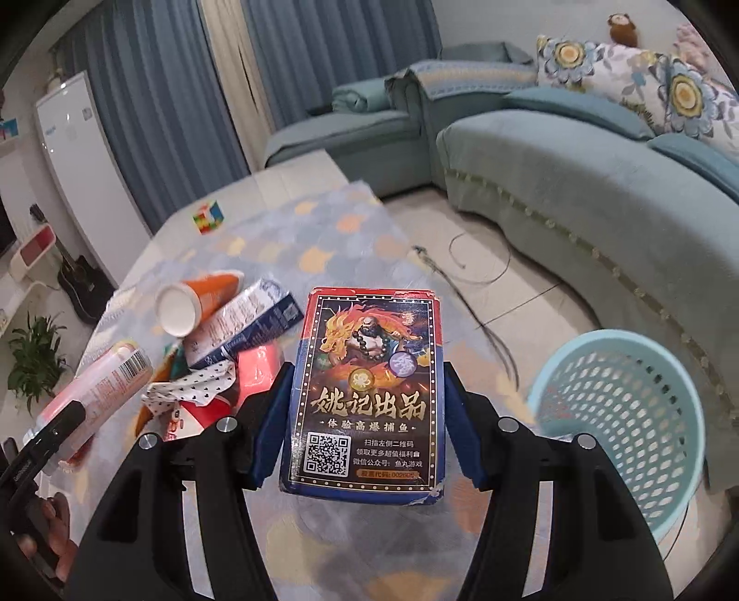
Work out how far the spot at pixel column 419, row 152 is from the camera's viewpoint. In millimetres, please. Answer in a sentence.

The depth at the spot at pixel column 419, row 152 is 1186 mm.

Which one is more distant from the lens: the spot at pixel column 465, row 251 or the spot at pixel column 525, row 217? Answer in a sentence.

Checking the spot at pixel column 465, row 251 against the spot at pixel column 525, row 217, the farther from the camera turns out to be the spot at pixel column 465, row 251.

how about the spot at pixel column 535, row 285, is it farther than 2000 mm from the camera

no

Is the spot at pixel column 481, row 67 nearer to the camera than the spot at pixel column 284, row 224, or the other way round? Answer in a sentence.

Depth-wise, of the spot at pixel column 284, row 224 and the spot at pixel column 481, row 67, the nearer is the spot at pixel column 284, row 224.

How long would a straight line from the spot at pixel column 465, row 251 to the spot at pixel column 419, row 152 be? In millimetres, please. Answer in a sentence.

Measured point to point, the spot at pixel column 465, row 251 and the spot at pixel column 419, row 152 are 575 mm apart.

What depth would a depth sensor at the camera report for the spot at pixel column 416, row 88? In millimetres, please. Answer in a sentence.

From the viewpoint of this photo, the spot at pixel column 416, row 88 is 964 mm away.

